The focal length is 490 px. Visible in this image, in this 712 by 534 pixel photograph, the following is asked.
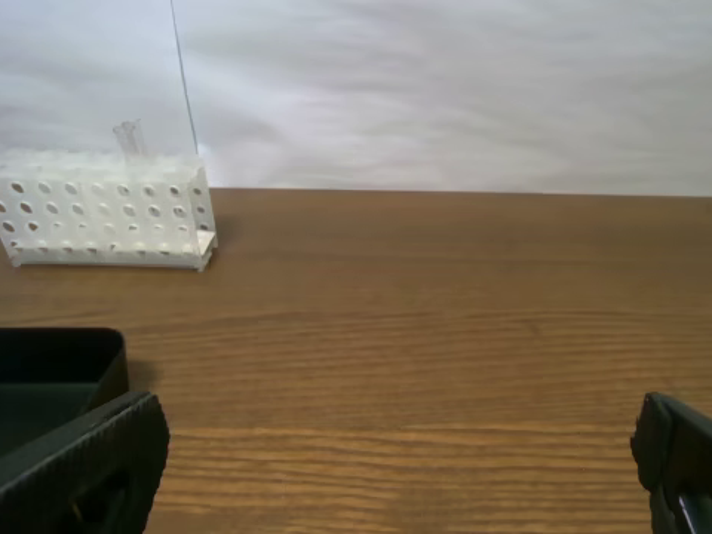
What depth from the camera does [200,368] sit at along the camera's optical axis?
0.360 m

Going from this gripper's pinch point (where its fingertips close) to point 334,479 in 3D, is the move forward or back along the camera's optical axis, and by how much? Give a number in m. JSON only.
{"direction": "forward", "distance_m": 0.180}

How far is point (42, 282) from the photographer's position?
46.0 centimetres

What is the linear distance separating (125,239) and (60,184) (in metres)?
0.068

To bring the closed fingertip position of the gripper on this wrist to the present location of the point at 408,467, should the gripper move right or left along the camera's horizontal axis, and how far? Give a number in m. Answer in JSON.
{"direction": "right", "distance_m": 0.022}

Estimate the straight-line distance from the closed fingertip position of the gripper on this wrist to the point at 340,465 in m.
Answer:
0.207

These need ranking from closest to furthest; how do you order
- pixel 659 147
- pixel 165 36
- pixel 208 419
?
pixel 208 419
pixel 165 36
pixel 659 147

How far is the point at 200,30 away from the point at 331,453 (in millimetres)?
475

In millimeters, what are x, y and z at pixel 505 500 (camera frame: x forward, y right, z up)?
(263, 84, -131)

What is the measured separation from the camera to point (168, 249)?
468 millimetres

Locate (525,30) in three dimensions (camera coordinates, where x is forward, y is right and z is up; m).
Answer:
(0.532, 0.192, 0.267)

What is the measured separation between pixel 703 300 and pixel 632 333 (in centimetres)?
10.4

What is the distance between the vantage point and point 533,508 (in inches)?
10.20

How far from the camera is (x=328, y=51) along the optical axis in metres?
0.554

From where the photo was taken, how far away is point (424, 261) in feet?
1.588

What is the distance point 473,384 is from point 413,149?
0.359 meters

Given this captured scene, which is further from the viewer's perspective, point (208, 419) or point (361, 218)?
point (361, 218)

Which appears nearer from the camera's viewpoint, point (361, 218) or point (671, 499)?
point (671, 499)

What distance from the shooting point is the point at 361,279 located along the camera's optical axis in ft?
1.505

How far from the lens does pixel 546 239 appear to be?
52.3cm

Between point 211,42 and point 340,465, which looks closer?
point 340,465

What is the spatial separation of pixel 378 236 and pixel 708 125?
449mm

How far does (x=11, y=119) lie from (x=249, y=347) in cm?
45.9

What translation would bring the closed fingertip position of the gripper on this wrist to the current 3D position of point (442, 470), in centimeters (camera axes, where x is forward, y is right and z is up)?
(18.3, 4.2, -8.9)

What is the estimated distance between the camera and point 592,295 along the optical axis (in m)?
0.431

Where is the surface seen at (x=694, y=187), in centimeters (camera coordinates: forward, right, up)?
(62.3, 46.4, 10.9)

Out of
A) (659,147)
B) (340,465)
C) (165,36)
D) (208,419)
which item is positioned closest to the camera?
(340,465)
